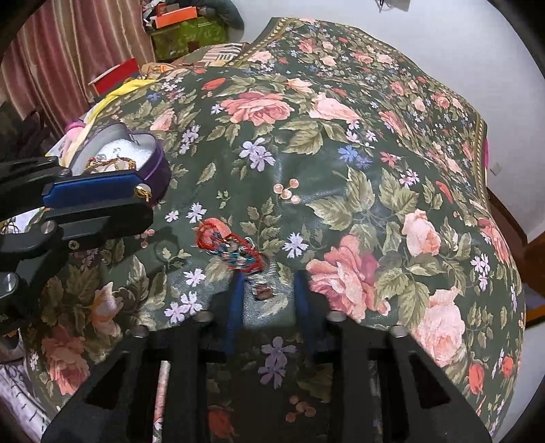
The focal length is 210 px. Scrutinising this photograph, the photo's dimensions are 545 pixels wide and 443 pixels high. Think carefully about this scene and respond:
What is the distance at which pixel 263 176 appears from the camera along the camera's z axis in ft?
0.459

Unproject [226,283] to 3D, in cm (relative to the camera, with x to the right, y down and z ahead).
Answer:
(-2.4, 3.5, 12.4)

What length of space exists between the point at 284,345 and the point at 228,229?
0.266 ft

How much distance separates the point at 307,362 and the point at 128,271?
12.7 cm

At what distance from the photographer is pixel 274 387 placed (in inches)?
3.32

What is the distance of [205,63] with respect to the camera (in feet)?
2.375

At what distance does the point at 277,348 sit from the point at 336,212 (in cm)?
8.9

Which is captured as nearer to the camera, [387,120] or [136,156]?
[136,156]

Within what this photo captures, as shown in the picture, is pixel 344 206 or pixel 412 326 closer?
pixel 412 326

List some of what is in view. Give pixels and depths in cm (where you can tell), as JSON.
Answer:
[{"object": "red thread bracelet", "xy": [228, 245]}, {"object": "tiny dark stud", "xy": [263, 292], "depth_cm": 12.2}]

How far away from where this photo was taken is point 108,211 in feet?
0.225

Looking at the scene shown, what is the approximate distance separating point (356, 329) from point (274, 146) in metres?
0.125

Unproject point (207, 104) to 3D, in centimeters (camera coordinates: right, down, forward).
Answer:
(-5.7, -11.8, 17.6)

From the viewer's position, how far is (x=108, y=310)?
0.349 ft

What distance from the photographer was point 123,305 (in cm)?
11.0

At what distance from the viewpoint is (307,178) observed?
13.6 centimetres

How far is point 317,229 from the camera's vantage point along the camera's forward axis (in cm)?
12.9
